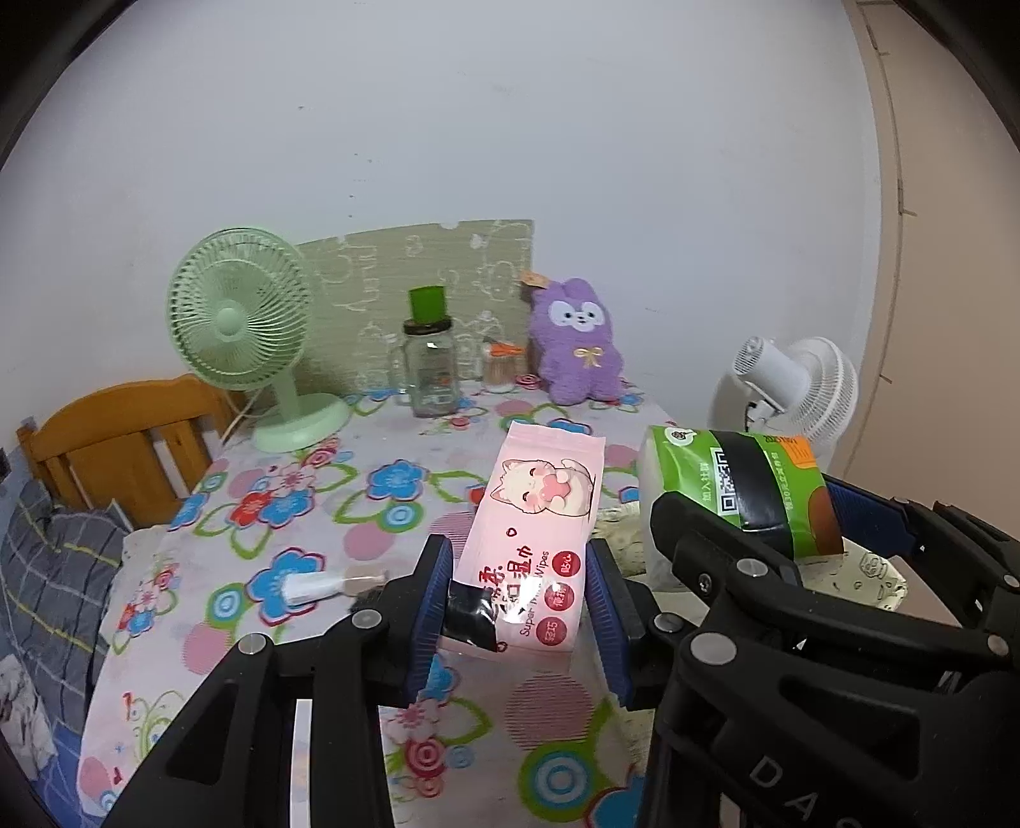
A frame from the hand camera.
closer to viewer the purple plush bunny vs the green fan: green fan
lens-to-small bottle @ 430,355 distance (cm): 52.7
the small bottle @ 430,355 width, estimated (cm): 7.3
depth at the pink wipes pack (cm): 10.8
